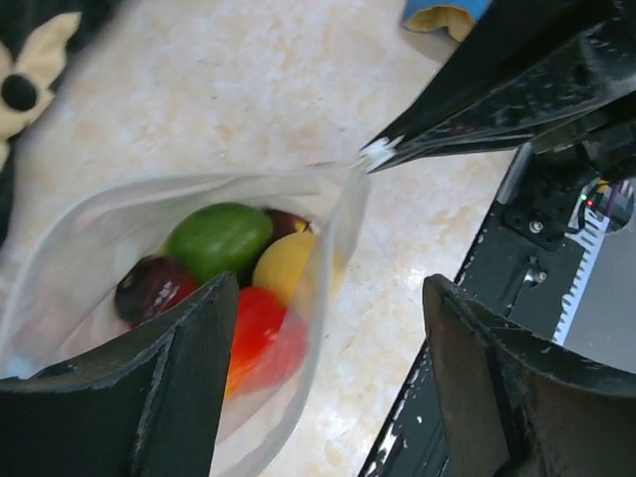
[request] What depth does the camera see the spot at (601, 361) at? In mm, please. A rough figure will do.
[reply] about 465 mm
[request] Please compute the straight-line distance between the spot at (513, 35) and the spot at (514, 118). In mm, please. A rough figure will do.
[reply] about 29 mm
[request] Which is at less depth: the spot at (376, 14) or the spot at (352, 472)?
[reply] the spot at (352, 472)
